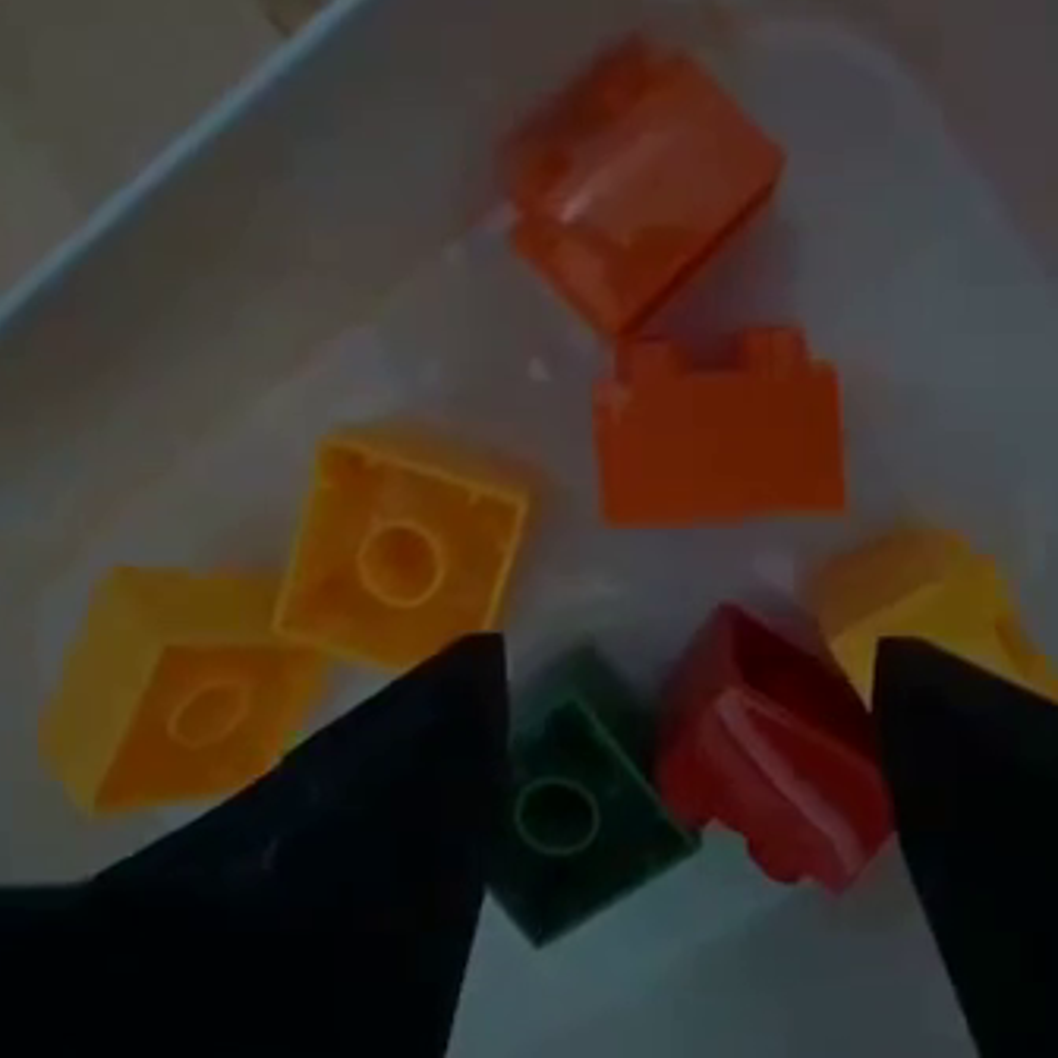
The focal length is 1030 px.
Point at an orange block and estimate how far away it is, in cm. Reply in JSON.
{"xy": [722, 439], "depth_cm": 13.7}
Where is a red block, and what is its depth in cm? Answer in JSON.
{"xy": [769, 754], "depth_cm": 14.1}
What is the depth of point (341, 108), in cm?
16.1
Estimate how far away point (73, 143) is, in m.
0.167
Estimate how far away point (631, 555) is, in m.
0.170
